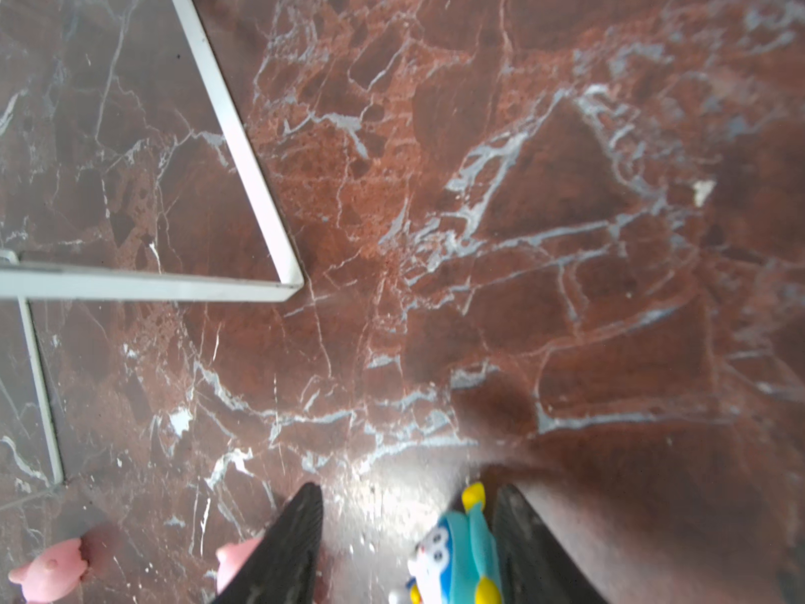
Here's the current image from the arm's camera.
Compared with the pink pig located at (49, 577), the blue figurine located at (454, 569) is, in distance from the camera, closer.
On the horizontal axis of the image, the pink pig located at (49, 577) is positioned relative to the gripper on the left.
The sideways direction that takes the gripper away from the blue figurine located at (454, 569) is left.
